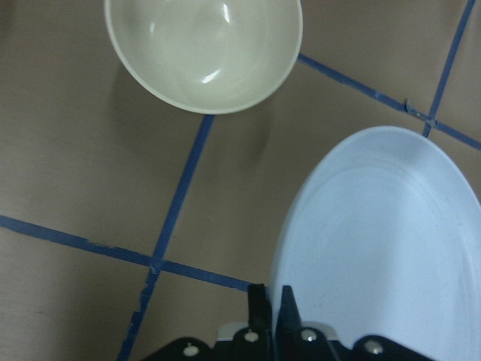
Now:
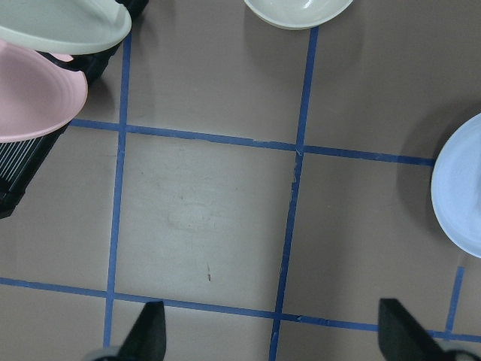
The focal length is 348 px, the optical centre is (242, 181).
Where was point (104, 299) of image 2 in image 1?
out of view
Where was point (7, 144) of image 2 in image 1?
out of view
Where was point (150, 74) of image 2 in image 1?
out of view
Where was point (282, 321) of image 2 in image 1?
out of view
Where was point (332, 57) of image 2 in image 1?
[225, 152]
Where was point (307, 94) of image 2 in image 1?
[183, 192]
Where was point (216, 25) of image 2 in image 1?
[71, 61]
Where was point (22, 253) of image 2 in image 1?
out of view
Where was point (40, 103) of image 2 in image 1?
out of view
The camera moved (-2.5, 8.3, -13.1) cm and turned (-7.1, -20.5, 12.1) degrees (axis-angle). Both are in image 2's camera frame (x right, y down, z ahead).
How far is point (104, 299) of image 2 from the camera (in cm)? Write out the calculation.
In image 1: out of view, so can't triangulate
Estimated depth: about 50.4 cm
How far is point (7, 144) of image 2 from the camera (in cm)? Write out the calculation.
In image 1: out of view, so can't triangulate
Estimated depth: about 44.8 cm
